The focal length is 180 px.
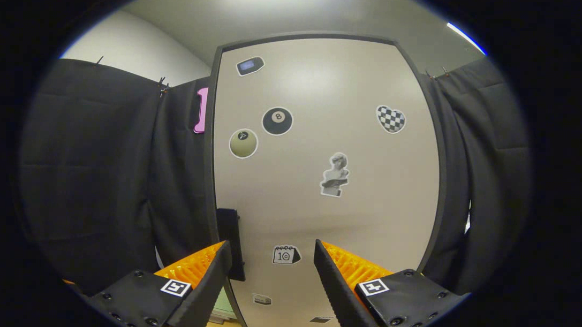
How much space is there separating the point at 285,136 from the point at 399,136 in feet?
0.561

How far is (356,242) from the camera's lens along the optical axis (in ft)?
0.709

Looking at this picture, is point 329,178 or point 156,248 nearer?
point 329,178

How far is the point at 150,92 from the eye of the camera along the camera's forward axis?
869 mm

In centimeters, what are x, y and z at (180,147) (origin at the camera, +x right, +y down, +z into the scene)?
(-62.9, -11.5, 82.8)

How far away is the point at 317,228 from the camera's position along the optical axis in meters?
0.226

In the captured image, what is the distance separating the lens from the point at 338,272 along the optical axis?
8.5 centimetres

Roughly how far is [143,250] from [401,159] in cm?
127.7

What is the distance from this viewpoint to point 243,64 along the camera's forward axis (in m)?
0.257

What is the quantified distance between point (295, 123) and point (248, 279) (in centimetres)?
30.9

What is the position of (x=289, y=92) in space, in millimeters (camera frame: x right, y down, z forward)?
(1, -123, 242)

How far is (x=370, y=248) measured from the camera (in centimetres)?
21.2

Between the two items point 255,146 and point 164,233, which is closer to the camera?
point 255,146

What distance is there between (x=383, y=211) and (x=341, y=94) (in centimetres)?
20.1

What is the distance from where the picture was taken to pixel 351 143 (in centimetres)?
22.6

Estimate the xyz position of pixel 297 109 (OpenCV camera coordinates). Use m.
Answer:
(0.012, -0.089, 0.239)

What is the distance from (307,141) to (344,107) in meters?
0.081

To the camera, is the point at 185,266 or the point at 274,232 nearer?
the point at 185,266

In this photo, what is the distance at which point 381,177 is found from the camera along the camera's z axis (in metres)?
0.217

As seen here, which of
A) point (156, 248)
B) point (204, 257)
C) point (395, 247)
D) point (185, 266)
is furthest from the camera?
point (156, 248)

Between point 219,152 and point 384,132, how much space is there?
0.250 m

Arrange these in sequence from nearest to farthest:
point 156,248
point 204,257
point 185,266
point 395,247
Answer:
point 185,266, point 204,257, point 395,247, point 156,248

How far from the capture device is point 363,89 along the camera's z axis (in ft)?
0.742
